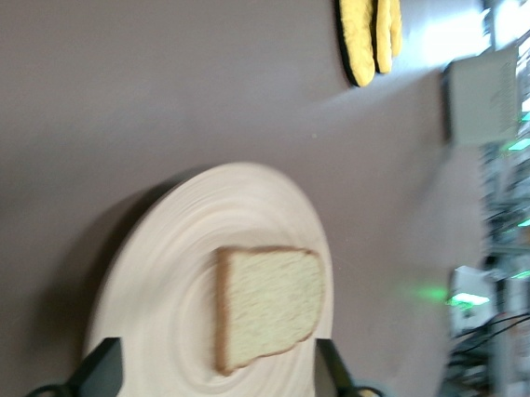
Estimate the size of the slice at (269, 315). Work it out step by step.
True span ≈ 10.9 cm
Edge pixels: (269, 356), (270, 247)
Span in the image = √((270 - 269)² + (356 - 247)²) = 109 px
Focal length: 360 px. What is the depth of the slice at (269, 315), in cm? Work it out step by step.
Depth = focal length × true span / span in the image = 360 × 10.9 / 109 = 36.0 cm
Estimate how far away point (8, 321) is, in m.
0.215
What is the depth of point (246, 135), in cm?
38.2
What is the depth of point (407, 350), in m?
0.819
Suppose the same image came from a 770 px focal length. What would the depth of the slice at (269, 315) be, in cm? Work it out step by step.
Depth = focal length × true span / span in the image = 770 × 10.9 / 109 = 77.0 cm
